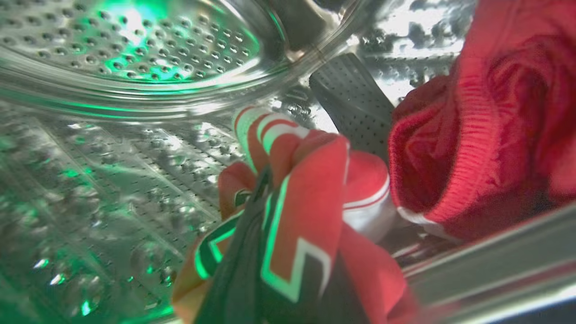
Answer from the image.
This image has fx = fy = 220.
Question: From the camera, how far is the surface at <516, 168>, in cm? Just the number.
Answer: 11.2

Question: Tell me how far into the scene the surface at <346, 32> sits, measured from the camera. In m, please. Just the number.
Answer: 0.298

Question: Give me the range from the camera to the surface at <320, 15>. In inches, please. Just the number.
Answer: 11.2

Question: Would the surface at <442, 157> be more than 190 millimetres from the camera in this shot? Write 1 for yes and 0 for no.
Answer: 0

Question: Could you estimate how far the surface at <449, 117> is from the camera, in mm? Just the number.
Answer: 141

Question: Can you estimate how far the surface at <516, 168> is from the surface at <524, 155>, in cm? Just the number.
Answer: 0.8

